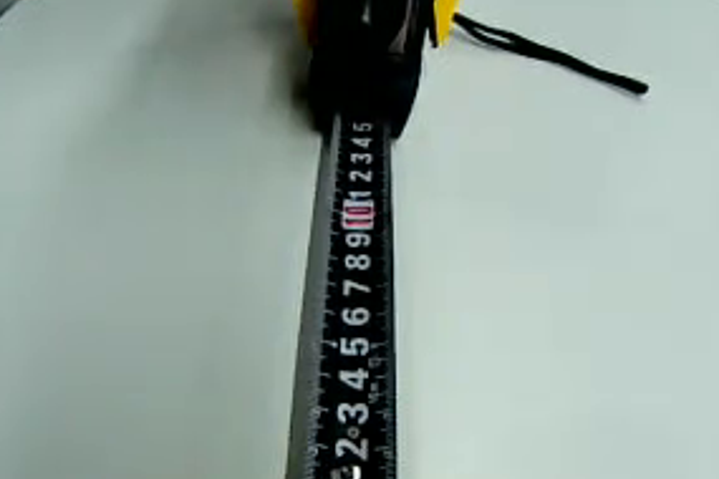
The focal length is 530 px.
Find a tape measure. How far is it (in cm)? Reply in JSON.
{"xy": [351, 452], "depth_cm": 13.2}
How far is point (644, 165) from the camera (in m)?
0.24
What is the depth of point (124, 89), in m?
0.24
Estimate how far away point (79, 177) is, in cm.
19.8
